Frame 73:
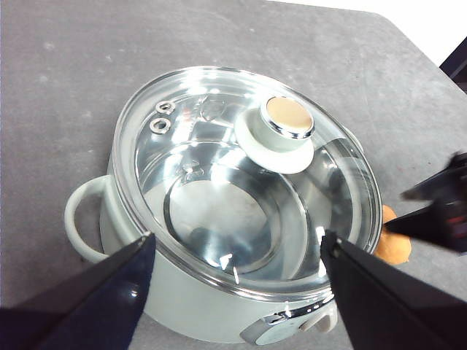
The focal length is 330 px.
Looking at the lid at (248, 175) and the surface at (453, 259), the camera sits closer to the lid at (248, 175).
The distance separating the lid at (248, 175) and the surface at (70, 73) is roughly 29.3cm.
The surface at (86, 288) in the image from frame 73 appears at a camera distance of 8.7cm.
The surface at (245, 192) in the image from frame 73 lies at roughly 41.8cm from the camera.
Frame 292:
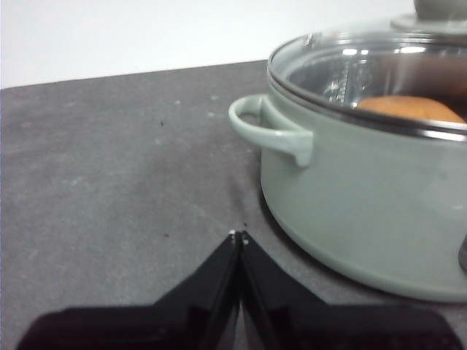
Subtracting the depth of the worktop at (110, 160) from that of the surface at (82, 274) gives -14.9cm.
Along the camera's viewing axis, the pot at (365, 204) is 19.3cm out.
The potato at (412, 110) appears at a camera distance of 26.3cm.
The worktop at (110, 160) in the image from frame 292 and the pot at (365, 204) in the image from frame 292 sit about 32.7cm from each other.
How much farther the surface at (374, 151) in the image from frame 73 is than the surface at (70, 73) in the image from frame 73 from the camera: 12.6cm.
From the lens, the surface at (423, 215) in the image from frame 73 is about 32.7cm away.
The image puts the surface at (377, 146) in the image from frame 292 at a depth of 17.3cm.
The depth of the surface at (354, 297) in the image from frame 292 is 23.9cm.
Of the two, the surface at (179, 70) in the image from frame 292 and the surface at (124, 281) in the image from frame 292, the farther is the surface at (179, 70) in the image from frame 292.
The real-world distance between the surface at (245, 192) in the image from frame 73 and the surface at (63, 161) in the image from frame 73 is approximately 21.7cm.
